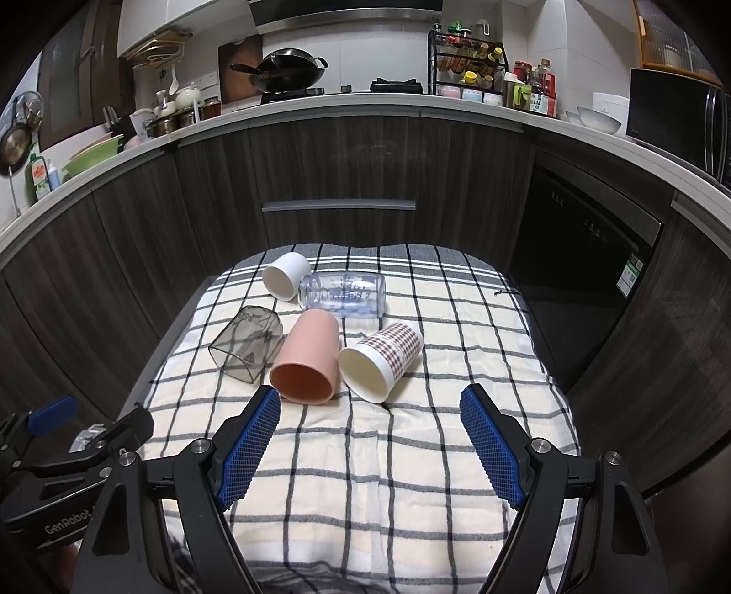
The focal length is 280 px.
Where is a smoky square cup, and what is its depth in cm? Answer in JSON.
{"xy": [246, 349], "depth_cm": 31.5}
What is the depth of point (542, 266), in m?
0.769
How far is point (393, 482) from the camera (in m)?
0.245
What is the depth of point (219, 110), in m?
1.047
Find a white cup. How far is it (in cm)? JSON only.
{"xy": [286, 276], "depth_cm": 42.4}
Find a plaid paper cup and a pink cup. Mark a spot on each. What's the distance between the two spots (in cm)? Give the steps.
Plaid paper cup: at (381, 360), depth: about 28.8 cm
Pink cup: at (308, 360), depth: about 28.2 cm
Gap in the image plane: about 7.5 cm
Depth gap = 28.8 - 28.2 = 0.6 cm
Total distance = sqrt(gap in the image plane^2 + depth gap^2) = sqrt(7.5^2 + 0.6^2) = 7.5 cm
